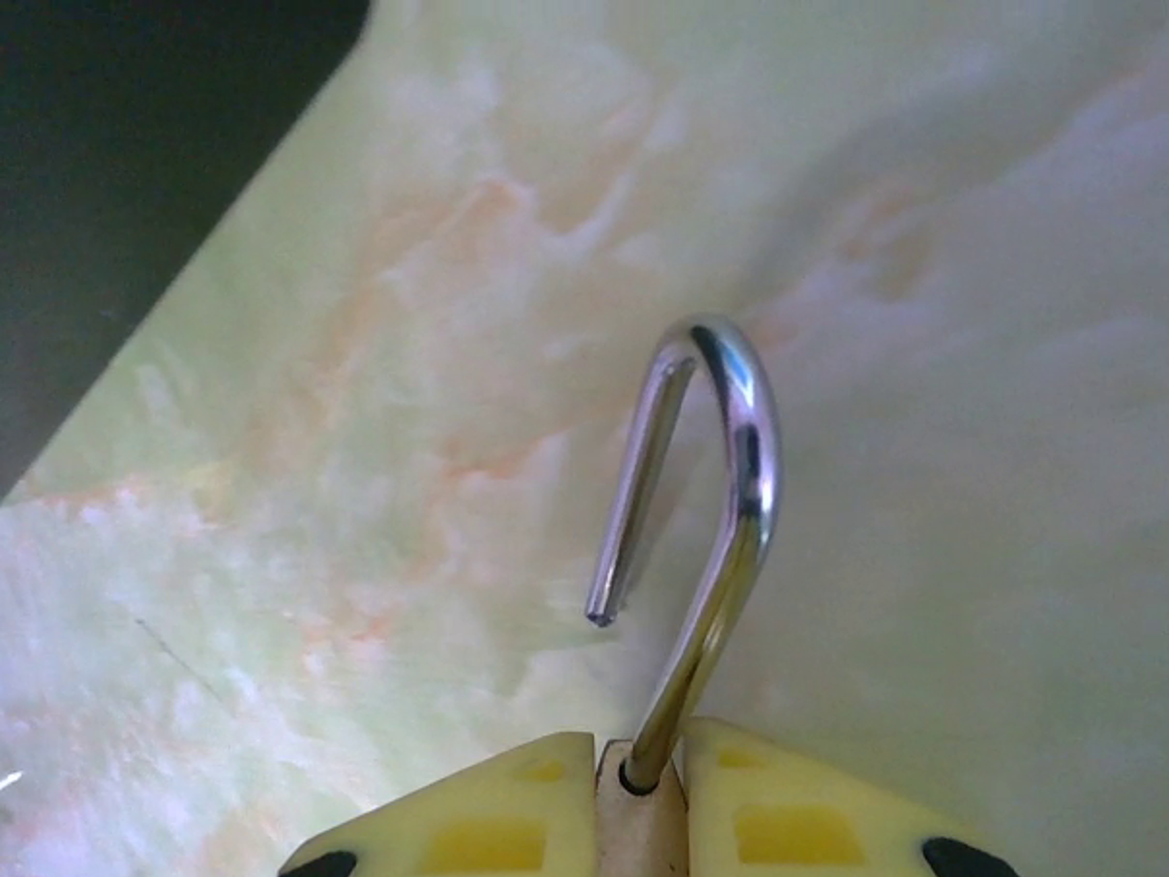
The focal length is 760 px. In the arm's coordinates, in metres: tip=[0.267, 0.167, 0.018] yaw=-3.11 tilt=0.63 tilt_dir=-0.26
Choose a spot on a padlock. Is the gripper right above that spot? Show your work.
Padlock: at (744, 461)
Where the gripper would land: (639, 761)
Error right in the image ≈ 0.016 m
Error up in the image ≈ 0.042 m
Image right, in the arm's axes = (cos(yaw), sin(yaw)) = (cos(-3.11), sin(-3.11)) = (-1.000, -0.032)
Image up, in the arm's axes = (-sin(yaw), cos(yaw)) = (0.032, -1.000)
Move = error right × image right + error up × image up = 0.016 × (-1.000, -0.032) + 0.042 × (0.032, -1.000) = (-0.015, -0.043) m
New position = tip + move = (0.267, 0.167) + (-0.015, -0.043) = (0.252, 0.124) m
Length of the move = √((-0.015)² + (-0.043)²) = 0.046 m
Lined up (within 0.02 m)? 0.046 ≥ 0.02, so no
